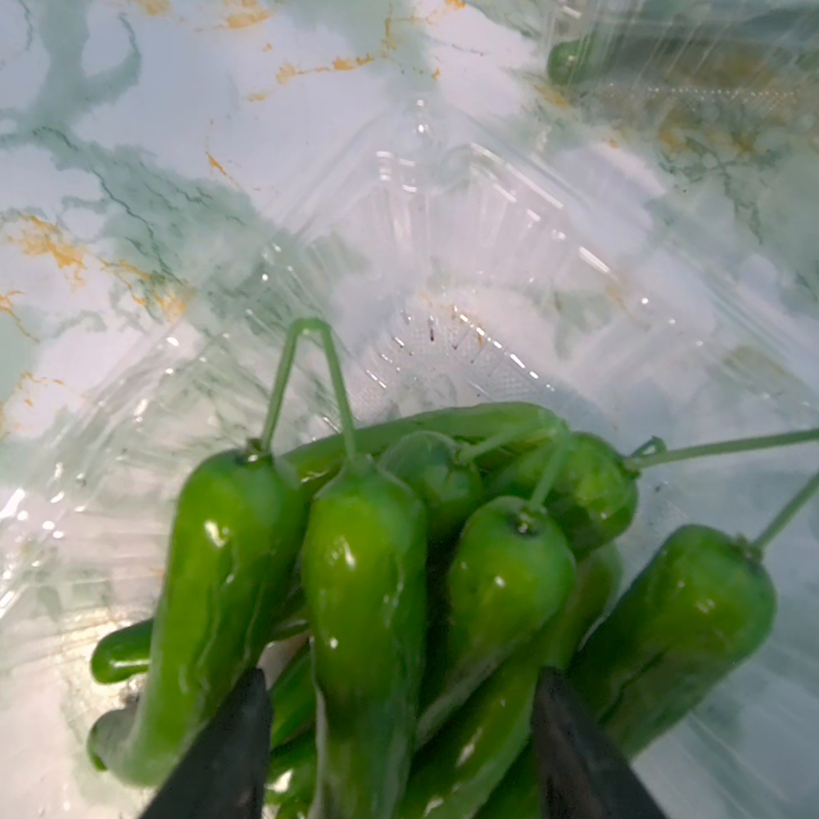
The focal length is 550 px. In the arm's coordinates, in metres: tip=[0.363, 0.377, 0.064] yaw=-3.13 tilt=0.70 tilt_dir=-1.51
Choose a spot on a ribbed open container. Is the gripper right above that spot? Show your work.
Ribbed open container: pixel (460, 246)
Where the gripper would land: (387, 699)
Offset right in the image ≈ 0.019 m
Offset up in the image ≈ 0.103 m
Image right, in the arm's axes = (cos(yaw), sin(yaw)) = (cos(-3.13), sin(-3.13)) = (-1.000, -0.012)
Image up, in the arm's axes = (-sin(yaw), cos(yaw)) = (0.012, -1.000)
Move = offset right × image right + offset up × image up = 0.019 × (-1.000, -0.012) + 0.103 × (0.012, -1.000) = (-0.018, -0.103) m
Target = tip + move = (0.363, 0.377) + (-0.018, -0.103) = (0.345, 0.274) m
Distance to move = √((-0.018)² + (-0.103)²) = 0.105 m
Lined up (within 0.02 m)? 0.105 ≥ 0.02, so no
